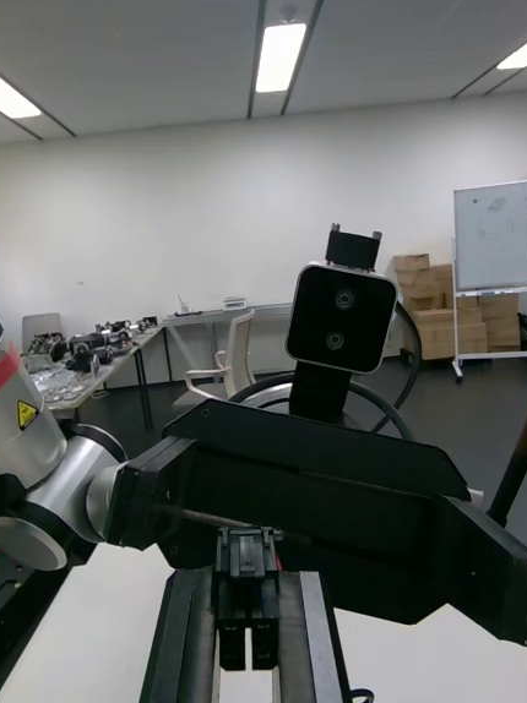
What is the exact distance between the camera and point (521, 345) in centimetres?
445.2

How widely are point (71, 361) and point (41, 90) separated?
2329 mm

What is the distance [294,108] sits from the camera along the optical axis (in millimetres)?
4604

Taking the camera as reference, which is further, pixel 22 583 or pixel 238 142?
pixel 238 142

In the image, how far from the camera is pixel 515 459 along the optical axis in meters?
1.068

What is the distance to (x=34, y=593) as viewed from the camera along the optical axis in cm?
181.5

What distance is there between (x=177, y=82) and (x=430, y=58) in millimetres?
2038

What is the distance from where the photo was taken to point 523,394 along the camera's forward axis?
3.803 metres

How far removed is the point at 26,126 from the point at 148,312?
207.4 centimetres

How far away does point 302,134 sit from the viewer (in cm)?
473.6

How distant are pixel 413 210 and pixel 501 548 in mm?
5127

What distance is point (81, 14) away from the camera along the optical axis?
110.88 inches

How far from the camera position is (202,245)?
4882mm

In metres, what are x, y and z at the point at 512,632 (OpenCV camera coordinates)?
(0.059, 0.066, 0.114)

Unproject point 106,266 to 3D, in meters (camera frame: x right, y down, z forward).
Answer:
(-1.618, -0.876, 4.909)

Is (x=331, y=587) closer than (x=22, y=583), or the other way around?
(x=331, y=587)

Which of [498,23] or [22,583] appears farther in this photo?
[498,23]
